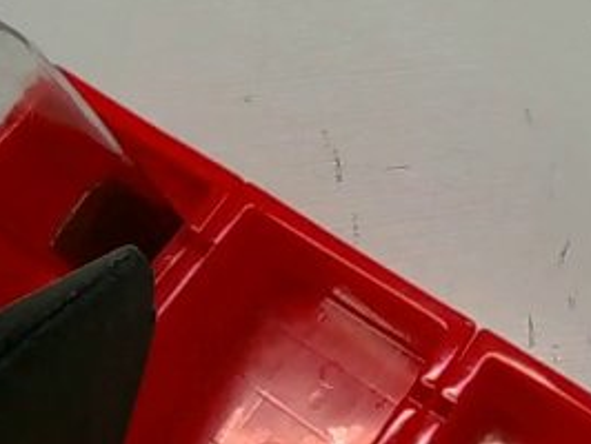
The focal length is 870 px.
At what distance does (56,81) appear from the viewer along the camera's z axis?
1.045ft

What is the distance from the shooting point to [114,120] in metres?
0.413

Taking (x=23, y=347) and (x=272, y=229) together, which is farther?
(x=272, y=229)

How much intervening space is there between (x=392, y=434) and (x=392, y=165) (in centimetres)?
17.0

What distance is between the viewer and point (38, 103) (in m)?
0.312

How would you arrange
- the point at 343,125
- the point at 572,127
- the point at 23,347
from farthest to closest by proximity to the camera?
the point at 343,125 > the point at 572,127 > the point at 23,347

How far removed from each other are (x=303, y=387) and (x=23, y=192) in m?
0.162

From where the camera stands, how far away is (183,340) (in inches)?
15.42

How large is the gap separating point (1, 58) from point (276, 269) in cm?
16.3

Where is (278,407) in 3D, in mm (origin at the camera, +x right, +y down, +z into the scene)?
(-7, 87, 421)

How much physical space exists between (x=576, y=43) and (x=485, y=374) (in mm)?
224

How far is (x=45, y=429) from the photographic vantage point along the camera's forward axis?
0.115 m

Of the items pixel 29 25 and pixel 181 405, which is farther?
pixel 29 25

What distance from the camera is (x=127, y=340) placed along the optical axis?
143 millimetres

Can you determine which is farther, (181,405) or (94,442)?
(181,405)

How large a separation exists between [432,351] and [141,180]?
14.5cm

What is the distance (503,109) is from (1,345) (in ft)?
1.276

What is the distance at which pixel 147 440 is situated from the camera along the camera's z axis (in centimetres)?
40.9

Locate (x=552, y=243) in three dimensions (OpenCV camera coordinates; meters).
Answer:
(0.128, 0.011, 0.424)

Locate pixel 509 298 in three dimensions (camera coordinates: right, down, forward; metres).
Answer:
(0.105, 0.038, 0.418)

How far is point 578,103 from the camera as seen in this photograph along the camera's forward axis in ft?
1.481

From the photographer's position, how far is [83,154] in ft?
1.125

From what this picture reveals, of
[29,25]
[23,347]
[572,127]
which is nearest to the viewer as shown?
[23,347]
